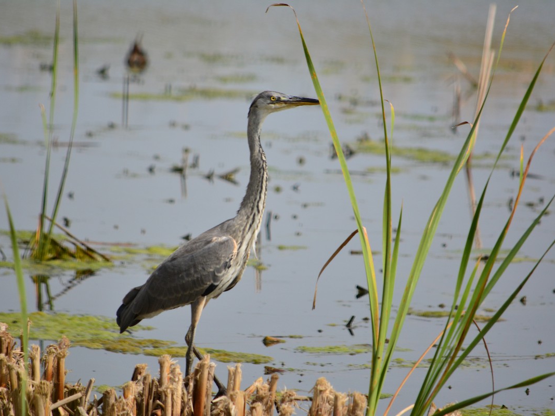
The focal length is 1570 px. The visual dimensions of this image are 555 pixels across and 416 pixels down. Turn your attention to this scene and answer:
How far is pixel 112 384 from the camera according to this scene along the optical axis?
30.4 feet

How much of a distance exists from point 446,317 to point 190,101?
19.6 m

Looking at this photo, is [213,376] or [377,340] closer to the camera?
[377,340]

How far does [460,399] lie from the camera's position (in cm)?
950

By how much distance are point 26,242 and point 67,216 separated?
1879mm

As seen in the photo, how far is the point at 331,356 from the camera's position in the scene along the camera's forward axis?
1060cm

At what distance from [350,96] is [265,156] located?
24.8 metres

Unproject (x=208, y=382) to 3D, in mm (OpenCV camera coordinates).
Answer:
(-320, 815, 7304)

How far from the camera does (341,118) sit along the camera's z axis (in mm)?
29410

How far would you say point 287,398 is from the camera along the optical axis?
700 cm

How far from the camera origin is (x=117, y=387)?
9.11 metres

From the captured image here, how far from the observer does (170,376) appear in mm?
7213

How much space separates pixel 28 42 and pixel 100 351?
35539 millimetres

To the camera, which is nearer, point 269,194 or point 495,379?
point 495,379

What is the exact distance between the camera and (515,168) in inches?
901

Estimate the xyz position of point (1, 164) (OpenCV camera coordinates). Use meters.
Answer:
(-3.53, -0.56, 20.07)

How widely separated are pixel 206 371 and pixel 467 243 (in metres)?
1.68

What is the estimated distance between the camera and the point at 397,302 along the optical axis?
12730mm

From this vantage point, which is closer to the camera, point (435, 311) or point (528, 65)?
point (435, 311)

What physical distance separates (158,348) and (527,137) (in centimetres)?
1735

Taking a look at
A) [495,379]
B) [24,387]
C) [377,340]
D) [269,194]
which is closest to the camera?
[24,387]

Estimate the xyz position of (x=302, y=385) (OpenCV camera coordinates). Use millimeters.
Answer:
(152, 1077, 9540)

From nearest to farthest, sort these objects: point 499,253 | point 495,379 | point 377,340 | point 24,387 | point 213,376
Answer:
point 24,387 < point 377,340 < point 213,376 < point 495,379 < point 499,253
